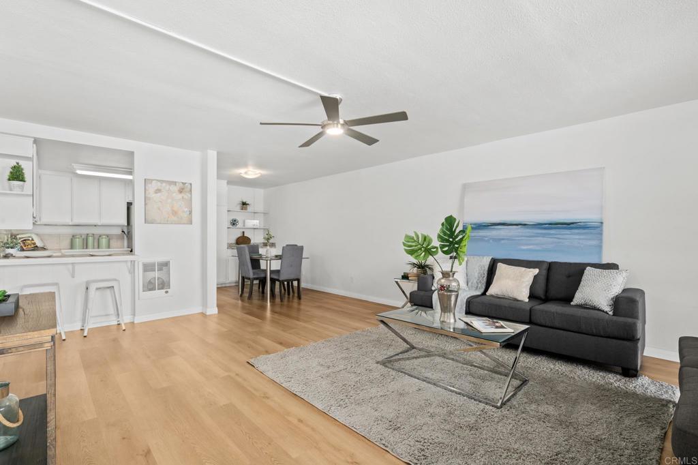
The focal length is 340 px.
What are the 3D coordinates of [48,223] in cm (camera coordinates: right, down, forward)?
(-492, -15, 548)

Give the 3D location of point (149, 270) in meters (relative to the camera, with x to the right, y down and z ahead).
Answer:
(-2.80, 0.53, 4.71)

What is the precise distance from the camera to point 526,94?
3.02 m

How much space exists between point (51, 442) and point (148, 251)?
3.85 m

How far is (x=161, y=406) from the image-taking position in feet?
7.60

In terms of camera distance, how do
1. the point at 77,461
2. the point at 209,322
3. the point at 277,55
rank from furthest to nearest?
the point at 209,322, the point at 277,55, the point at 77,461

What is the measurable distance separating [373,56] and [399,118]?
2.05 feet

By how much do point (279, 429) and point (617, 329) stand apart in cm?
281

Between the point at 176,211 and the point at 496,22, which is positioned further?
the point at 176,211

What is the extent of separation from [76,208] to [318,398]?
572 centimetres

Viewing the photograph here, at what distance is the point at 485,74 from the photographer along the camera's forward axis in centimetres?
265

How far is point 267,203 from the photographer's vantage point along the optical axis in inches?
343

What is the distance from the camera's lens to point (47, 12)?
1.92 m

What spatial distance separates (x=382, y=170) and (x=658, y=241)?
380cm

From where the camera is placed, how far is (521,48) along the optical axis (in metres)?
2.28

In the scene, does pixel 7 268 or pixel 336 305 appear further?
pixel 336 305

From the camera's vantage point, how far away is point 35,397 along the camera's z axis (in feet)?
6.40

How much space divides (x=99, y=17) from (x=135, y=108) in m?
1.53

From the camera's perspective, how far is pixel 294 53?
2.31m

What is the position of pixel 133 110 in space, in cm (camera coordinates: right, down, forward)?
(-219, -124, 341)

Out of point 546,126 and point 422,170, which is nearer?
point 546,126

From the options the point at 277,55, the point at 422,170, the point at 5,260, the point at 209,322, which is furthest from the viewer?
the point at 422,170

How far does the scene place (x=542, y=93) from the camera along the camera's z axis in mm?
2986
